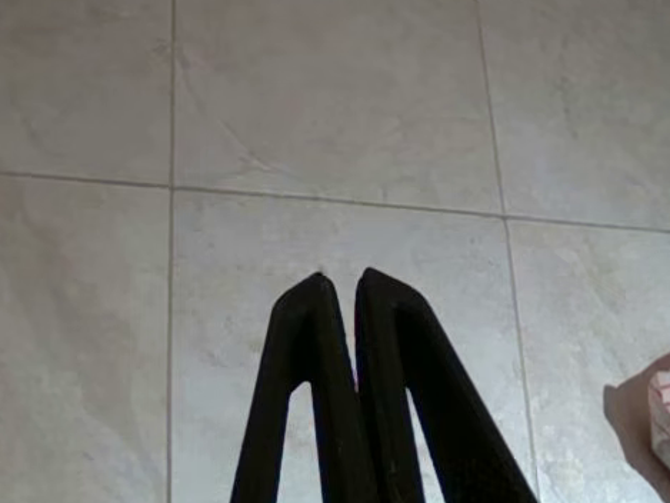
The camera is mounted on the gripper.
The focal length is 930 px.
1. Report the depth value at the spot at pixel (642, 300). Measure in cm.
88.7 cm.
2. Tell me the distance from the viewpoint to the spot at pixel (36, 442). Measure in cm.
67.4 cm.
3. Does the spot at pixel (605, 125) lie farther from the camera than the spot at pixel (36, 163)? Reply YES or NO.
YES.
